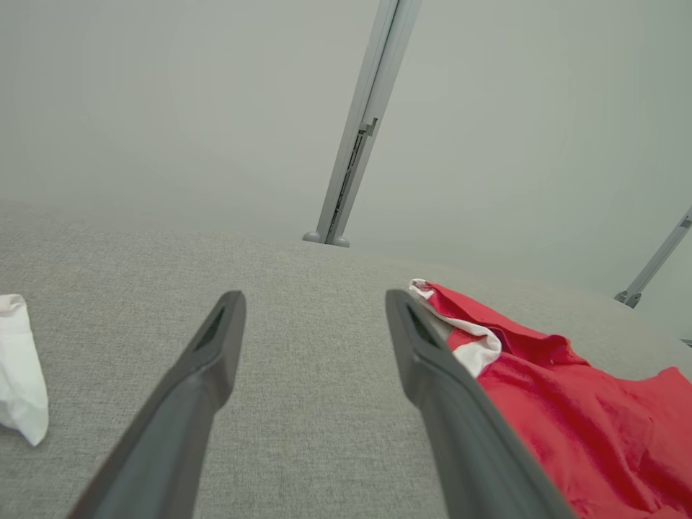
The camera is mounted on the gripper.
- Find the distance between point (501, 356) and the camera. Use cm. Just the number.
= 29.4
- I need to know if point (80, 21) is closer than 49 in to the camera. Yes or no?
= yes
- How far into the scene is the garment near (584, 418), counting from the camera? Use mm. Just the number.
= 246
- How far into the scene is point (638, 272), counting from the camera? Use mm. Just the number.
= 1108
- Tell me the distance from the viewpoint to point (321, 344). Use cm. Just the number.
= 27.2
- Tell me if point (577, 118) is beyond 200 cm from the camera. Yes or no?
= no
